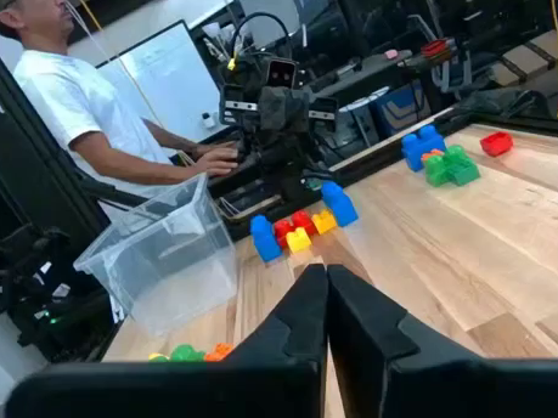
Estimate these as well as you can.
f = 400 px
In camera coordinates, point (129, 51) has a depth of 3.350 m.
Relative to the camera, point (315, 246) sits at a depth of 0.586 m.
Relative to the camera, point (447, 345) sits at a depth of 0.061 m.
